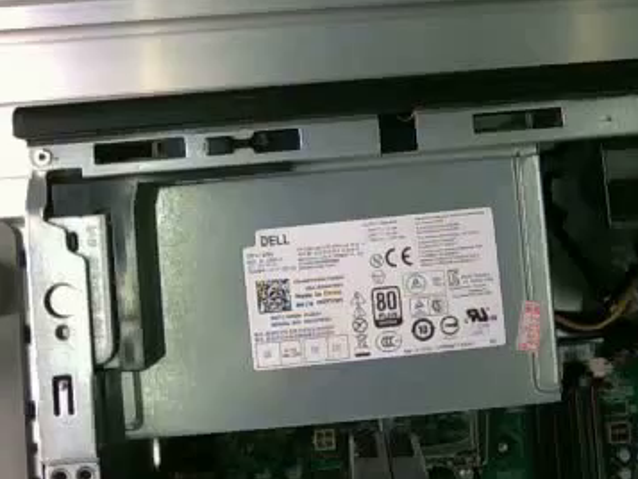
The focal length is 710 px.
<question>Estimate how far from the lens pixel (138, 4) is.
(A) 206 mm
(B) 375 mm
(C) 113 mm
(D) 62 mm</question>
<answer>B</answer>
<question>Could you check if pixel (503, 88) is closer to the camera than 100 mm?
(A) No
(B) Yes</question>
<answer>A</answer>
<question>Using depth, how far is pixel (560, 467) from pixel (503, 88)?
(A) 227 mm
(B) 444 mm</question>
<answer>A</answer>
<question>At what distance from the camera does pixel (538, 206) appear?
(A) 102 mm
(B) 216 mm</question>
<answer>B</answer>
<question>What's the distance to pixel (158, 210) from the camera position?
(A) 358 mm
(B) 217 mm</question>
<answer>B</answer>
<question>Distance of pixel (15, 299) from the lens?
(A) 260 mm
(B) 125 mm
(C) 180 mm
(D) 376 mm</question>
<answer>D</answer>
